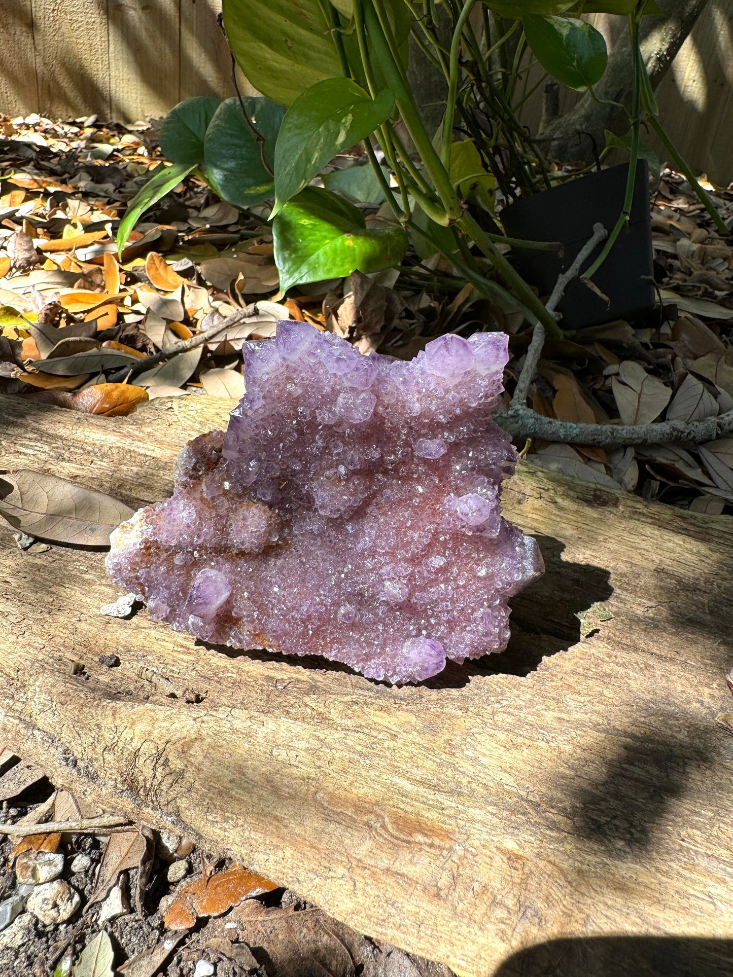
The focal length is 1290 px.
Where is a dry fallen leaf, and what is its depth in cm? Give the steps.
Pixel: (96, 399)
Endpoints: (20, 395), (148, 399)
Size in the image = √((148 - 20)² + (399 - 395)²) = 128 px
Physical size ≈ 5.7 cm
Depth = focal length × physical size / size in the image = 1290 × 5.7 / 128 = 57.4 cm
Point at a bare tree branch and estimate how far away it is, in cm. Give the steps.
Pixel: (181, 346)
Endpoints: (108, 381), (253, 311)
Size in the image = √((253 - 108)² + (381 - 311)²) = 161 px
Physical size ≈ 7.6 cm
Depth = focal length × physical size / size in the image = 1290 × 7.6 / 161 = 60.9 cm
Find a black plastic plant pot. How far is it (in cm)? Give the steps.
Pixel: (574, 231)
Endpoints: (559, 187), (629, 320)
Size in the image = √((629 - 559)² + (320 - 187)²) = 150 px
Physical size ≈ 7.1 cm
Depth = focal length × physical size / size in the image = 1290 × 7.1 / 150 = 61.1 cm
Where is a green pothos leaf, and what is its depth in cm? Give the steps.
Pixel: (322, 131)
Endpoints: (273, 209), (385, 88)
Size in the image = √((385 - 273)² + (209 - 88)²) = 165 px
Physical size ≈ 6.0 cm
Depth = focal length × physical size / size in the image = 1290 × 6.0 / 165 = 46.9 cm
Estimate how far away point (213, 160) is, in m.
0.638
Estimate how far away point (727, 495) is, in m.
0.549
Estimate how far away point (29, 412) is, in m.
0.542
